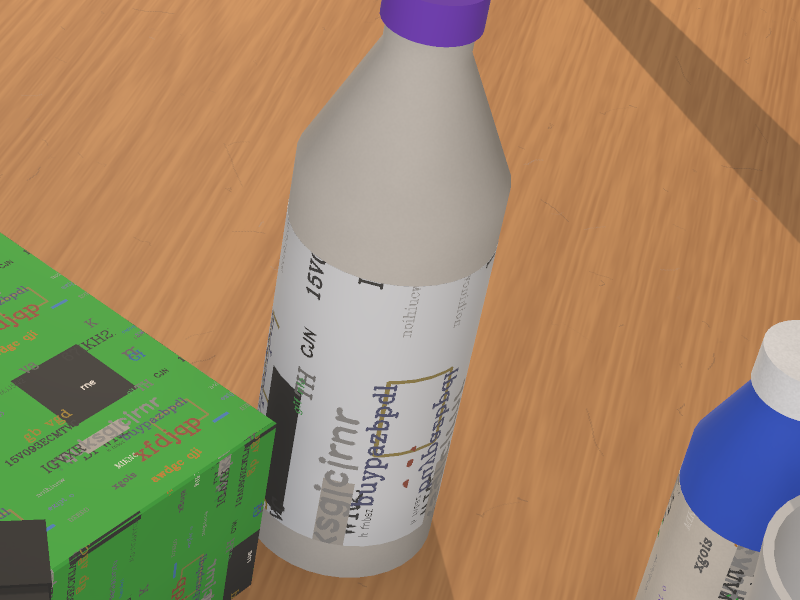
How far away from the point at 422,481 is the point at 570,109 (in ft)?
1.044

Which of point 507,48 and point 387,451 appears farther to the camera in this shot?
point 507,48

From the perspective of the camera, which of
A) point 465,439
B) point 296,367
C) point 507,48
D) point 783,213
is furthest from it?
point 507,48

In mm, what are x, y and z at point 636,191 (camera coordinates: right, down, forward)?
(105, -48, 827)

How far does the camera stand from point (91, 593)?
52.4 cm

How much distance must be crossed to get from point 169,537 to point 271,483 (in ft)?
0.221

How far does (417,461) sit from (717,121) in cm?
35.5

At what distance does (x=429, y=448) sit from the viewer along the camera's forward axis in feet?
1.943

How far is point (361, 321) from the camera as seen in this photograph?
550mm

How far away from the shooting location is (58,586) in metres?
0.507

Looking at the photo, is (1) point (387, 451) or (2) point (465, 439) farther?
(2) point (465, 439)

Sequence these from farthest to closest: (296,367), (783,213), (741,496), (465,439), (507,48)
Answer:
(507,48) → (783,213) → (465,439) → (296,367) → (741,496)

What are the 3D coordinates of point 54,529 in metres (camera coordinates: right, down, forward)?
(-0.095, 0.063, 0.513)

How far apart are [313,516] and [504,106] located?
0.319 metres

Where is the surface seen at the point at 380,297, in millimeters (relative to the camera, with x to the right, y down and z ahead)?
(-6, -1, 543)

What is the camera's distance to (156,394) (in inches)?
22.16

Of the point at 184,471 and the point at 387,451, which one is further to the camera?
the point at 387,451

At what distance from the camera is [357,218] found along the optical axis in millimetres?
529

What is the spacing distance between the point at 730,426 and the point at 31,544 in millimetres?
317

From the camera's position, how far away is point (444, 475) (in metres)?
0.662

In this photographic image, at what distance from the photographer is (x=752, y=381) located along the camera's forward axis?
1.737ft

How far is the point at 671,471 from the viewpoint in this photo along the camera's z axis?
2.242 ft

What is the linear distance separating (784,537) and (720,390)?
0.715ft
